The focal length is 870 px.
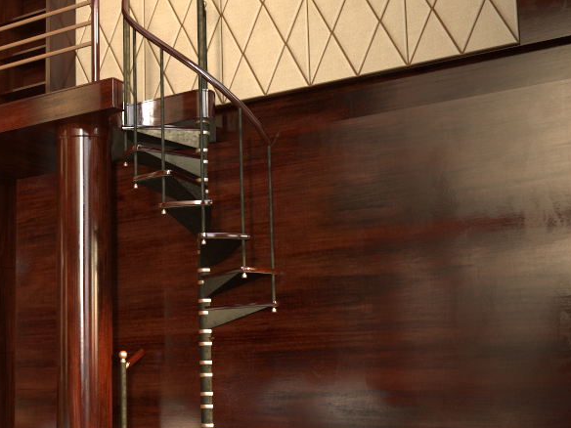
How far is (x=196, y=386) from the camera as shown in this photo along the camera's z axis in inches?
182

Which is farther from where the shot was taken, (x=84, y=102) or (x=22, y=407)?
(x=22, y=407)

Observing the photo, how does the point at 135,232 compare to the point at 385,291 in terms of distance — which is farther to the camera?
the point at 135,232

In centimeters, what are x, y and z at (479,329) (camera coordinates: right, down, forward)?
(88, 53, 399)

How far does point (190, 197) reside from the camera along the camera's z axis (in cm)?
465

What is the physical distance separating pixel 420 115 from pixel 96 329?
6.67 feet

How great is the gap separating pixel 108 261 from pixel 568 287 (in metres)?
2.39

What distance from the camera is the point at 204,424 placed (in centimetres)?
454

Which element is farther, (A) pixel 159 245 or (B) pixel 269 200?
(A) pixel 159 245

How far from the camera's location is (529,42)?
4.70m

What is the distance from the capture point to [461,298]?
4046 mm

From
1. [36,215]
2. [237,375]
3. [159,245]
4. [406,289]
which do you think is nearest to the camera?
[406,289]

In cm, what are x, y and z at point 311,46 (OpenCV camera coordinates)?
(15, -100, 526)

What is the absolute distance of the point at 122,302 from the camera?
4.94m

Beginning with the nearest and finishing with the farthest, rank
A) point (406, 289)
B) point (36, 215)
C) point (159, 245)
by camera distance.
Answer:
point (406, 289) → point (159, 245) → point (36, 215)

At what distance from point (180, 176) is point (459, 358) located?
5.45 ft

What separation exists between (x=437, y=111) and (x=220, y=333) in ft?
5.24

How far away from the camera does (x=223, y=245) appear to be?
445 cm

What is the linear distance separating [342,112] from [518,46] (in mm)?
1049

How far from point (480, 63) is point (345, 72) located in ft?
2.48

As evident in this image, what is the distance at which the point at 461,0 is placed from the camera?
4.87 m

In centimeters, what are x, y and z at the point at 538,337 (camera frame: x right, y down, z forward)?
(111, 54, 387)

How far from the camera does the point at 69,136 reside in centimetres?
478
